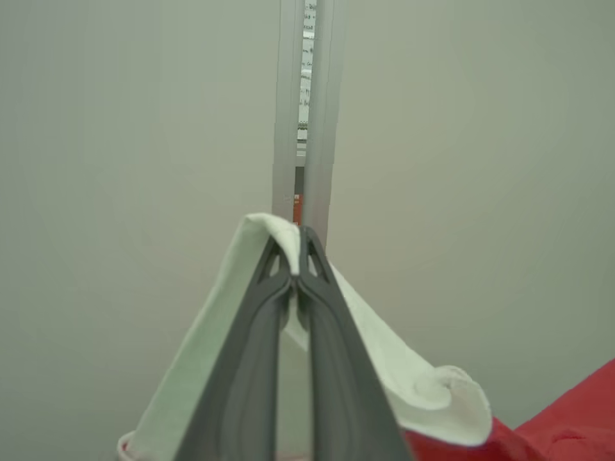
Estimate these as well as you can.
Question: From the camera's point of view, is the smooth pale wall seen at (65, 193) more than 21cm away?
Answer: Yes

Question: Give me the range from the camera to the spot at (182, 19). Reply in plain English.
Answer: Seen from the camera, the spot at (182, 19) lies at a depth of 32.3cm.

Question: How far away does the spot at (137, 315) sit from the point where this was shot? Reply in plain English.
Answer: The spot at (137, 315) sits 38.2cm from the camera.

